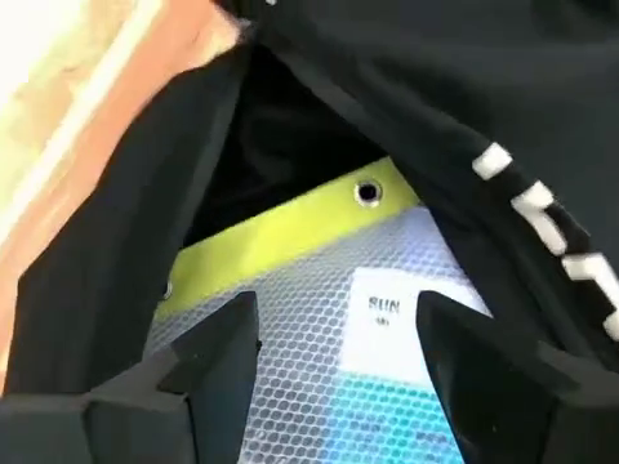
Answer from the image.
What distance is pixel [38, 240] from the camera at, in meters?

0.241

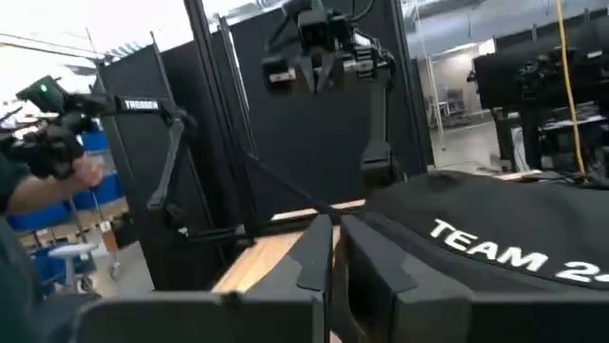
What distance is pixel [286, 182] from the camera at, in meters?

0.787

